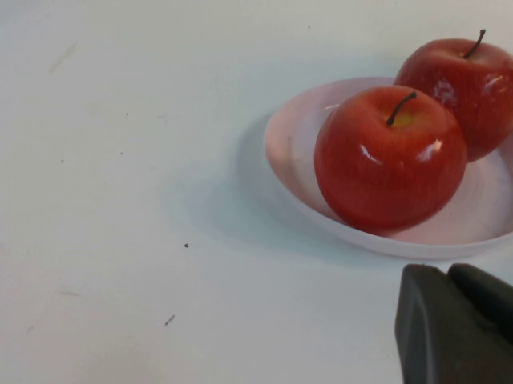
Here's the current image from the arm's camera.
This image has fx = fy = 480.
Q1. How wide is the apple @ (x=390, y=152) from the gripper's point of view? Use a full sentence.
A1. The width across the apple @ (x=390, y=152) works out to 7.7 centimetres.

Q2. Which one is closer up, the apple @ (x=390, y=152) or the pink plate? Use a full sentence.
A2. Of the apple @ (x=390, y=152) and the pink plate, the shallower in depth is the apple.

